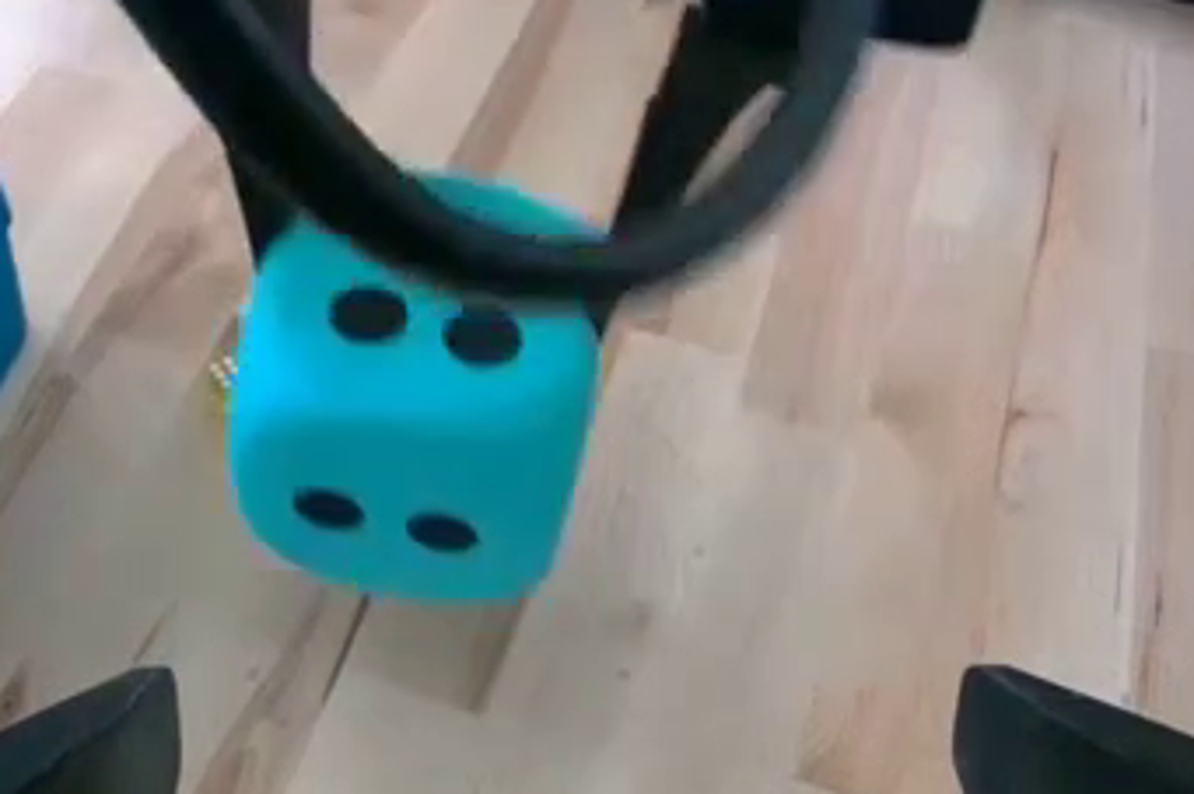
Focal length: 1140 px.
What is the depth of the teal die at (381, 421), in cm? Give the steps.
Real size: about 7.6 cm
Opposite edges: (240, 376), (573, 482)
Size in the image = sqrt((573 - 240)^2 + (482 - 376)^2) = 349 px
Distance = focal length * real size / size in the image = 1140 * 7.6 / 349 = 24.8 cm
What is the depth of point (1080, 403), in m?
0.391
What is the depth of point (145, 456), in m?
0.367
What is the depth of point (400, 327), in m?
0.246
